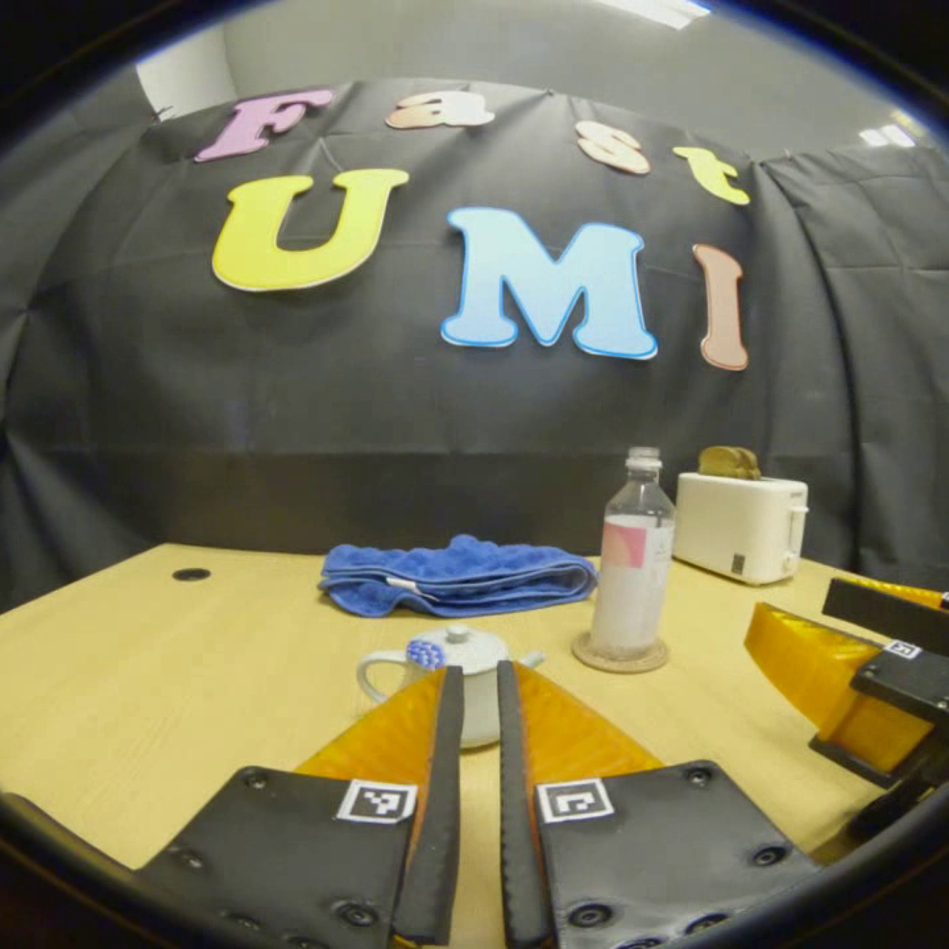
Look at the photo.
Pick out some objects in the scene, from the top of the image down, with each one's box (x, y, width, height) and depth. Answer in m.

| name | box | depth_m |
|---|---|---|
| colorful letter sign | [212, 169, 197, 122] | 0.544 |
| colorful letter sign | [442, 207, 216, 153] | 0.645 |
| colorful letter sign | [692, 244, 57, 126] | 0.696 |
| clear bottle | [590, 447, 85, 212] | 0.312 |
| white toaster | [674, 473, 134, 111] | 0.508 |
| blue towel | [319, 535, 278, 82] | 0.482 |

